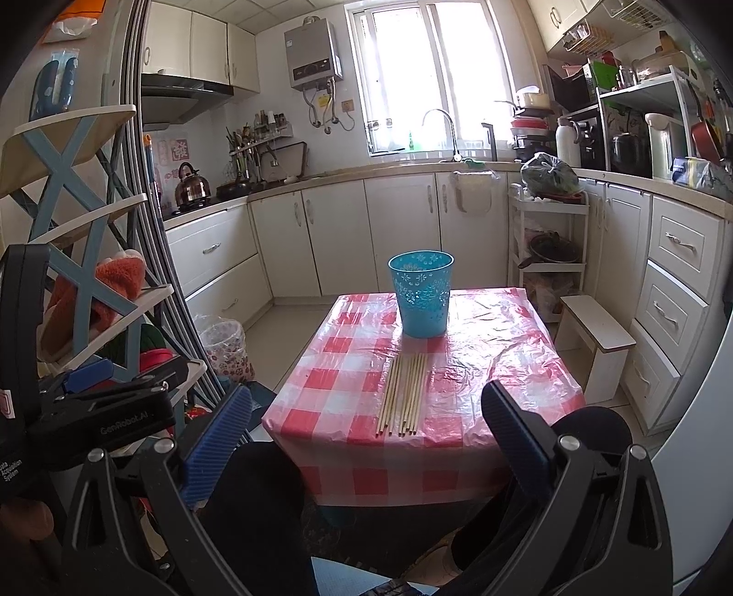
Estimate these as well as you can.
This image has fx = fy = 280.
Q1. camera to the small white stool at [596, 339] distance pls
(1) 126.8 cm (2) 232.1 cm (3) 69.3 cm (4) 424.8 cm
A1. (3)

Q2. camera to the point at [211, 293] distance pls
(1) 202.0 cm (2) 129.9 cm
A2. (2)

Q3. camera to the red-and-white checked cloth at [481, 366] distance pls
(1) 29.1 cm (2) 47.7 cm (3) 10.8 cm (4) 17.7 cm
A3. (2)

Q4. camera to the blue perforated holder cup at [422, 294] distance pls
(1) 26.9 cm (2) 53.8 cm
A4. (2)

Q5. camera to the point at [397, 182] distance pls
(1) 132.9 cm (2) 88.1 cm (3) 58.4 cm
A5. (1)

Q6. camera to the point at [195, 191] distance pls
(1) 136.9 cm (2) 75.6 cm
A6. (1)

